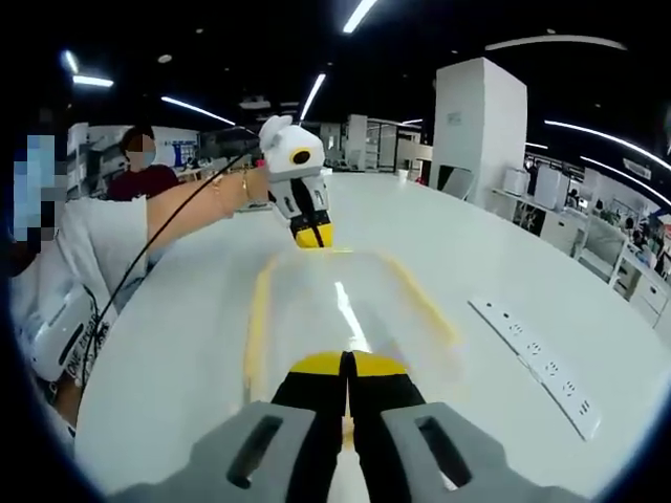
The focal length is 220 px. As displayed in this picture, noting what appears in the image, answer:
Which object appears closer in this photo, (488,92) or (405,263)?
(405,263)

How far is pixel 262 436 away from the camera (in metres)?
0.044

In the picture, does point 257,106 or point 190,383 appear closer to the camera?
point 190,383

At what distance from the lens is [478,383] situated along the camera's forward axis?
0.176 meters

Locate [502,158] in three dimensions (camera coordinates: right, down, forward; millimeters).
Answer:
(2076, -1297, 2210)

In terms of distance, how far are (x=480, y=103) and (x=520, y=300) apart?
114.22 inches

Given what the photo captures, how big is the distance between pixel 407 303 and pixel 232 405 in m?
0.254

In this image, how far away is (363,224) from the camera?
1.937 feet

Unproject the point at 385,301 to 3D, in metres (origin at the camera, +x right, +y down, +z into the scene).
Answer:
(0.054, 0.064, 0.305)

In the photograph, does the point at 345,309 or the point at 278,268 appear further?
the point at 278,268

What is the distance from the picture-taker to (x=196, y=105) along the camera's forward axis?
3535mm

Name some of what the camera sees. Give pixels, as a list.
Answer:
- power strip [537, 362]

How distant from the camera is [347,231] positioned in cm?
54.2

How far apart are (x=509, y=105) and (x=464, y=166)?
1.255m

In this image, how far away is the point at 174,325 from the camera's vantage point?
22.1cm

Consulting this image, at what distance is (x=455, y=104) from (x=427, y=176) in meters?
1.359

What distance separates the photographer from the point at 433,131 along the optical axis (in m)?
3.064

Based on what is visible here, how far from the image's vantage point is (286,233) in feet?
1.692
